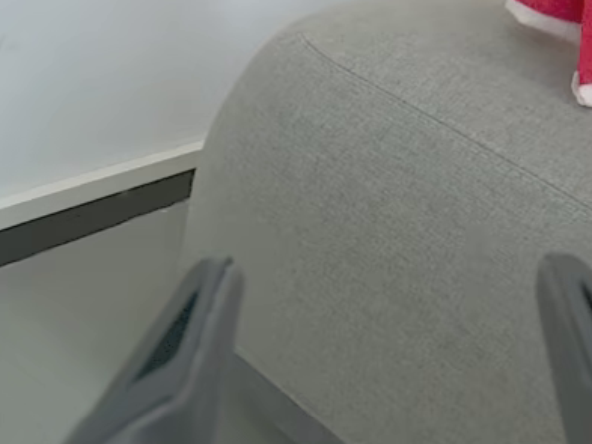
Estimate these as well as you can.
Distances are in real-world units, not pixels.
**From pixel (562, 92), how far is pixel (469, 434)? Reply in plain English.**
It comes to 202 millimetres.

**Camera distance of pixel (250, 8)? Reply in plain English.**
Around 765 millimetres.

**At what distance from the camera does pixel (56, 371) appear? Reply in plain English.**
Close to 621 millimetres.

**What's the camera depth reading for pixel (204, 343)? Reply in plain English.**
Somewhere near 90 millimetres.

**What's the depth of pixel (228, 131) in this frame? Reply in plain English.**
487 millimetres.

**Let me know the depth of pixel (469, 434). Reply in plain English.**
I'd say 405 millimetres.

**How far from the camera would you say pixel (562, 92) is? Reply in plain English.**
About 410 millimetres from the camera.

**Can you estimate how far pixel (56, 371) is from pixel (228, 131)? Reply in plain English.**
Roughly 271 millimetres.

